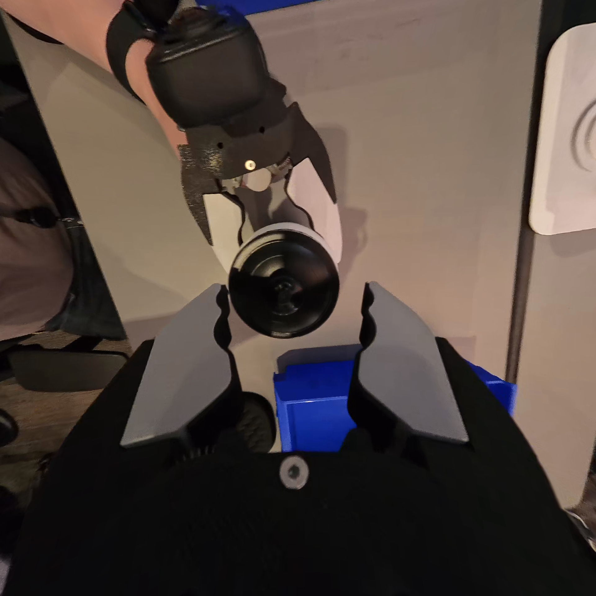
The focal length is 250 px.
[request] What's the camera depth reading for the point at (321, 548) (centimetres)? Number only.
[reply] 4.1
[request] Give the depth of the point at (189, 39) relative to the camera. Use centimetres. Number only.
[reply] 8.7
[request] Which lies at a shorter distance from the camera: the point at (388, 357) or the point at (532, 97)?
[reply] point at (388, 357)
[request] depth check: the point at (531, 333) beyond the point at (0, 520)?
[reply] no
